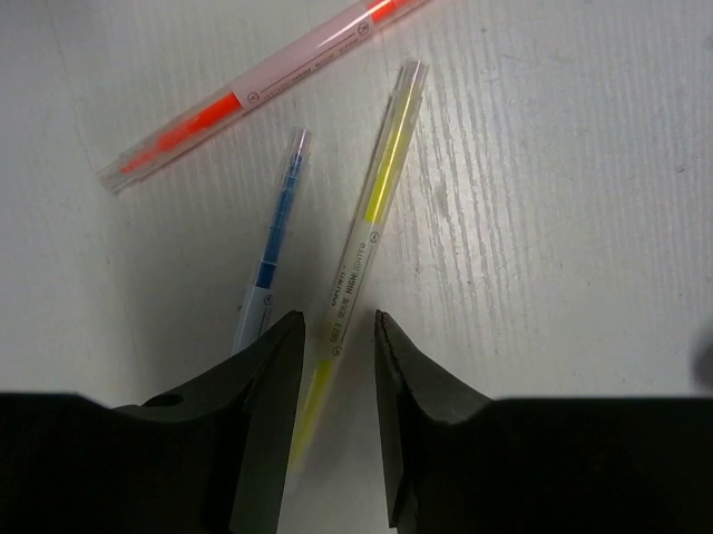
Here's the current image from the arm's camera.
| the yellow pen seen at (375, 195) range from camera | 14.3 cm. |
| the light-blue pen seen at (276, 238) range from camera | 14.7 cm. |
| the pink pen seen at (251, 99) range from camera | 13.9 cm. |
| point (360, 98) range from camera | 14.3 cm. |
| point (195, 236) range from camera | 14.9 cm. |
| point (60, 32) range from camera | 13.9 cm. |
